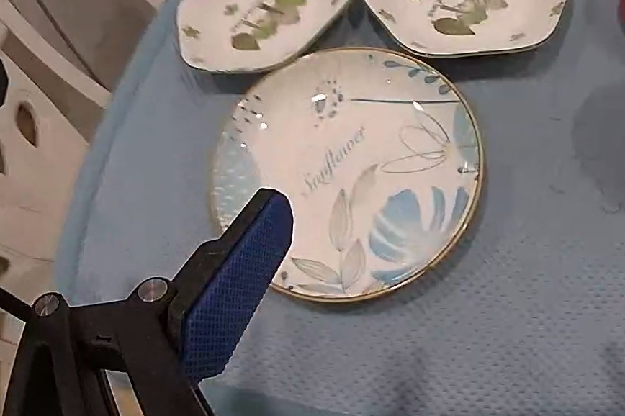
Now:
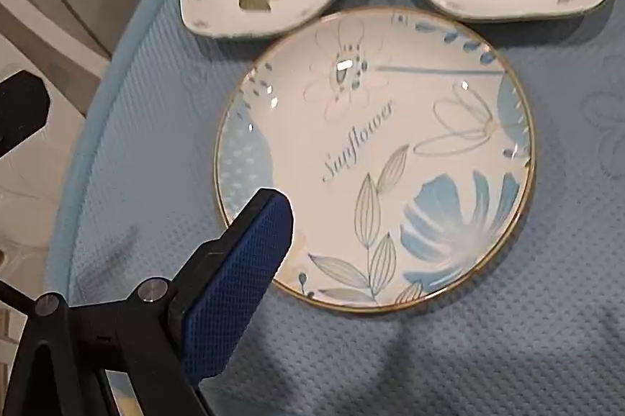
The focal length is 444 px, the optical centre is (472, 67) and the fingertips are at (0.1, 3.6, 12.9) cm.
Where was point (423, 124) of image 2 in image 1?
[390, 147]
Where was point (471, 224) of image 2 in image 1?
[429, 231]
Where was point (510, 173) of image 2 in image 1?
[462, 187]
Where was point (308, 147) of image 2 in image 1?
[291, 166]
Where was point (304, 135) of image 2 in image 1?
[287, 156]
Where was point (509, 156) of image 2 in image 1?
[461, 172]
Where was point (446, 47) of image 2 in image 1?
[410, 81]
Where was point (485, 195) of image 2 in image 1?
[442, 206]
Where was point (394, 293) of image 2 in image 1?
[362, 287]
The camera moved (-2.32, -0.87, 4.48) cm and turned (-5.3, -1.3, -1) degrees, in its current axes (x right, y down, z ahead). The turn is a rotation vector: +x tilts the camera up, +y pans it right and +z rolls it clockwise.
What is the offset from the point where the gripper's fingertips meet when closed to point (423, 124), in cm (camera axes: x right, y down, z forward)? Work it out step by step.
Same point in image 1: (390, 147)
Lens distortion: too large to triangulate
Estimated depth: about 28.4 cm
Right of the camera = (x - centre x) * depth / focal length = (423 - 472) * 28.4 / 444 = -3.1 cm
Down from the camera = (y - centre y) * depth / focal length = (124 - 67) * 28.4 / 444 = 3.6 cm
From the fingertips = (right, down, depth) - fingertips = (-3.1, 3.6, 28.4) - (0.1, 3.6, 12.9) = (-3.2, 0.0, 15.5) cm
Between the fingers? no
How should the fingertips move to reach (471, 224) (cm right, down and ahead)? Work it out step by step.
Same point in image 1: (429, 231)
Lens distortion: small
Corrected for the turn = (429, 231) rotated by (5.3, 1.3, 1) degrees = (438, 185)
Shift in y = 185 - 224 = -39 px
Pixels from centre = 185 - 67 = 118 px
Depth = (focal length * move down - pixels from centre * move ahead) / shift = (444 * (-0.87) - 118 * 4.48) / (-39) = (-386.28 - 528.64) / (-39) = -914.92 / (-39) = 23.5 cm
Right of the camera: about -0.1 cm
Down from the camera: about 8.7 cm
From the fingertips = (right, down, depth) - fingertips = (-0.1, 8.7, 23.5) - (0.1, 3.6, 12.9) = (-0.2, 5.1, 10.6) cm
Between the fingers? no
